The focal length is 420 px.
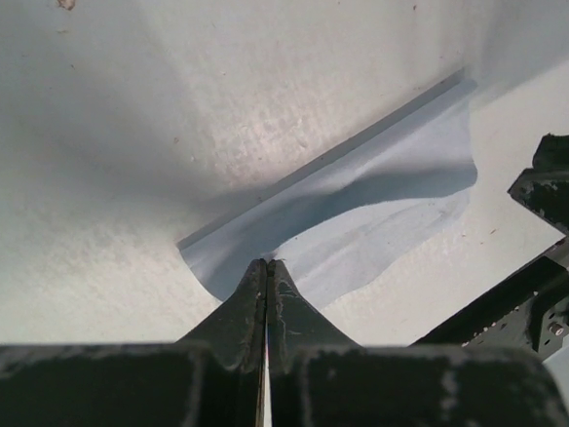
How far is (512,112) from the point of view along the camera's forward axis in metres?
0.20

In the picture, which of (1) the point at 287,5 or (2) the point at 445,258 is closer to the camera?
(1) the point at 287,5

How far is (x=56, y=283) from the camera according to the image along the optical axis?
139 mm

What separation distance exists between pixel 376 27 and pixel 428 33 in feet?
0.08

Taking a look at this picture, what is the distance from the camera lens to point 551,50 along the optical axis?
192 millimetres

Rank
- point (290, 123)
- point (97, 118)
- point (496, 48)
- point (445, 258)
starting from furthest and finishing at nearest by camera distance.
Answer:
point (445, 258) > point (496, 48) > point (290, 123) > point (97, 118)

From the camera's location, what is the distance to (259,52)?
0.13 metres

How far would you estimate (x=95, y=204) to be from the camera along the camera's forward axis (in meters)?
0.13

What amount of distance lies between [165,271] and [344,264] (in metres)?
0.09

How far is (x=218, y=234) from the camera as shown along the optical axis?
15.8 cm

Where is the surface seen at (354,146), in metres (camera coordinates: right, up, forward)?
(0.028, 0.027, 0.169)

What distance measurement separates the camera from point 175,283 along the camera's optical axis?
0.532ft

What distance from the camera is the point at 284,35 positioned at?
0.13 m

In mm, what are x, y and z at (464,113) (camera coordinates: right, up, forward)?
(79, 44, 186)

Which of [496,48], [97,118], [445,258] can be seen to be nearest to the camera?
[97,118]

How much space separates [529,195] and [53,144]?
0.533 feet

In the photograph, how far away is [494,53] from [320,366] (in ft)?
0.61

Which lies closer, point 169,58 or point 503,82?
point 169,58

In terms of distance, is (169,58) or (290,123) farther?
(290,123)

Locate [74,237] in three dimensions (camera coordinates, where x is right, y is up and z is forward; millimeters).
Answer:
(-69, -8, 134)

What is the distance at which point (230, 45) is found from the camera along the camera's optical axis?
12.7 centimetres

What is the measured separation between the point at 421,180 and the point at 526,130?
0.07m

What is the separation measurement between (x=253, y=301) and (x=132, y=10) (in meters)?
0.08
